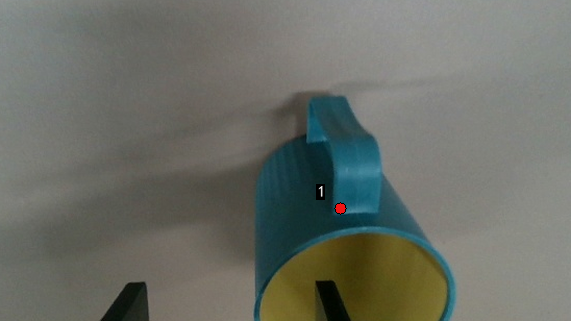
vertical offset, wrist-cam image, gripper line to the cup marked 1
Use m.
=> up by 0.037 meters
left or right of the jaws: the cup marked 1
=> right
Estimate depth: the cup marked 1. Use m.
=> 0.155 meters
